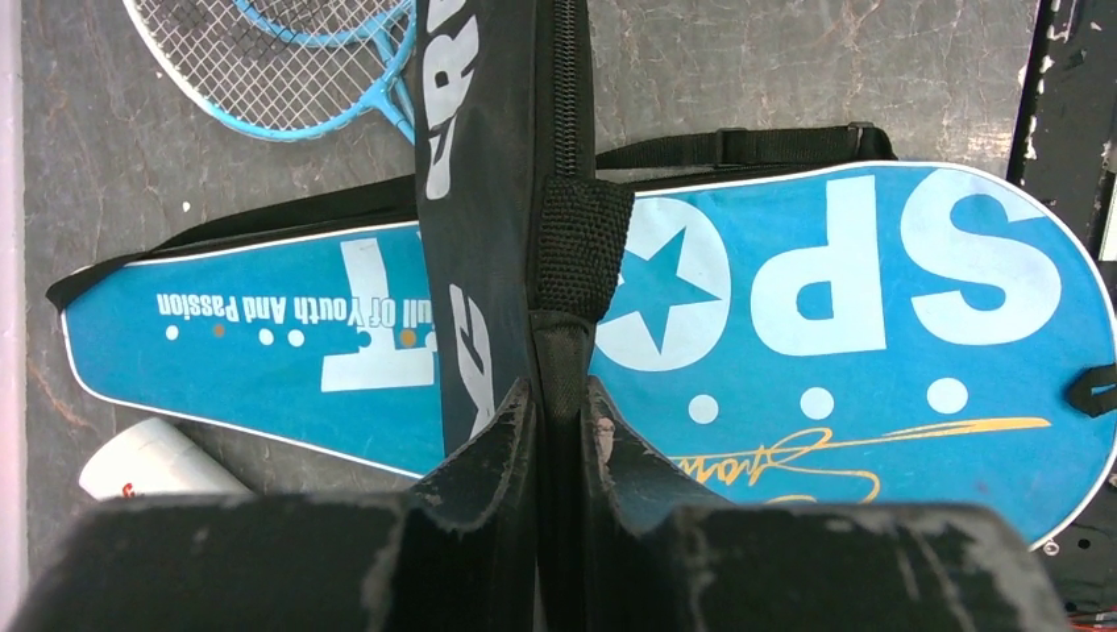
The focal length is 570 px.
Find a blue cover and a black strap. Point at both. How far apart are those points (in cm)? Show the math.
Blue cover: at (855, 328), depth ≈ 33.3 cm
Black strap: at (1091, 394), depth ≈ 30.6 cm
Gap in the image plane ≈ 12.0 cm
Depth gap = 33.3 - 30.6 = 2.7 cm
Straight-line distance = √(gap in the image plane² + depth gap²) = √(12.0² + 2.7²) = 12.3 cm
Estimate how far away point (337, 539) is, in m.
0.03
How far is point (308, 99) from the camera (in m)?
0.39
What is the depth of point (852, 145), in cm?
32.9
